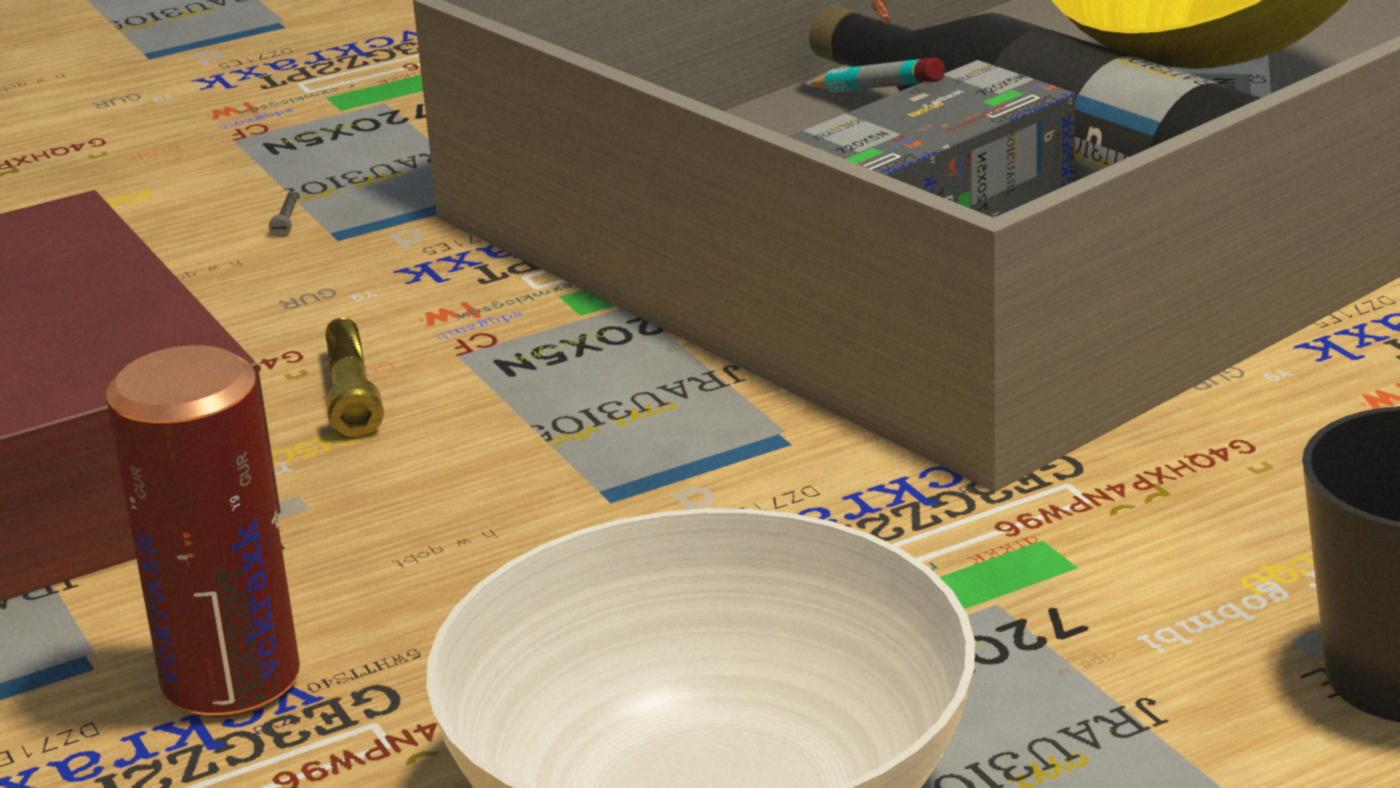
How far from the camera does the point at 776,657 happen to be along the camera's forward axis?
3.170 feet

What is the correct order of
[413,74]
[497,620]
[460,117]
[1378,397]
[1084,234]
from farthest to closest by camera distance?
[413,74], [460,117], [1378,397], [1084,234], [497,620]

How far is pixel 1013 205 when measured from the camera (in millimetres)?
1267

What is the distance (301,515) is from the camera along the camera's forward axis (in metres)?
1.112

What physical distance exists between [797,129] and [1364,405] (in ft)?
1.333

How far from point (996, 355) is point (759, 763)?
0.221 meters

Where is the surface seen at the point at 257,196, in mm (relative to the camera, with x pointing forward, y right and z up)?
(1408, -237, 106)

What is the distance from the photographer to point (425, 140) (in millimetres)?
1463

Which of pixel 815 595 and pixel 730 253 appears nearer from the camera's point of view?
pixel 815 595

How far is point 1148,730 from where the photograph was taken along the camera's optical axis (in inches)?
37.27

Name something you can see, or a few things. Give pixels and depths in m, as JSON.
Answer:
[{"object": "marker", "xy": [881, 75], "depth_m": 1.320}, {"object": "bolt", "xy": [350, 384], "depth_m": 1.161}]

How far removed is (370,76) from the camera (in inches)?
61.12

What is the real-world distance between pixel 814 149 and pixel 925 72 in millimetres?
185

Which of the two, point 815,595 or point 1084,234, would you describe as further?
point 1084,234

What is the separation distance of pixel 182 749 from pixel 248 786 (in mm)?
37

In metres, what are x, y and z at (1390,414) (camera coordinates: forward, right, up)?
(0.961, 0.252, -0.007)

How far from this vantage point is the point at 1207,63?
4.289 ft

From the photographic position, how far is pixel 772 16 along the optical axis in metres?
1.468
